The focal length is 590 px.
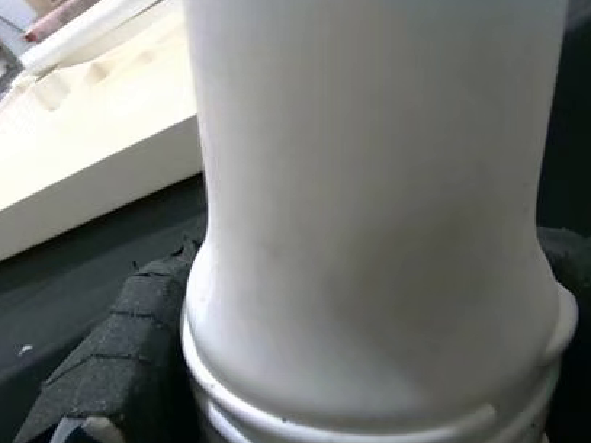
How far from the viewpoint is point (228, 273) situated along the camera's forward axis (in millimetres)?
64

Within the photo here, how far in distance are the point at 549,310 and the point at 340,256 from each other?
0.027 meters

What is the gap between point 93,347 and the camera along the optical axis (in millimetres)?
70

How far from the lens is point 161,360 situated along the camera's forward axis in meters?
0.069

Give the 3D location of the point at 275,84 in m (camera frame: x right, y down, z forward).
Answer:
(-0.002, -0.012, 0.054)

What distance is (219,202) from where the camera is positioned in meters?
0.062

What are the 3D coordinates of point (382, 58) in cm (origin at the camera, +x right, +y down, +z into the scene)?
(0.8, -1.4, 5.1)

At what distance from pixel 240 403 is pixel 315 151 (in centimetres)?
3.0

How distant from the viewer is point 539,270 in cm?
6.5

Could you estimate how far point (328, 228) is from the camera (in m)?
0.056

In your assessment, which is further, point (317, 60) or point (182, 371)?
point (182, 371)

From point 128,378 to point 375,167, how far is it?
3.5cm

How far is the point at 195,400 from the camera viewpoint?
0.238ft

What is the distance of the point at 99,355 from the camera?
0.068 m

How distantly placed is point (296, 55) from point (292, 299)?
2.4 cm

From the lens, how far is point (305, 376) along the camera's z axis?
0.061 meters

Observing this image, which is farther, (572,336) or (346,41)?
(572,336)

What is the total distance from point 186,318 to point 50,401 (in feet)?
0.058

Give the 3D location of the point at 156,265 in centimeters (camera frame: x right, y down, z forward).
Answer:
(-2.0, 0.6, 8.4)
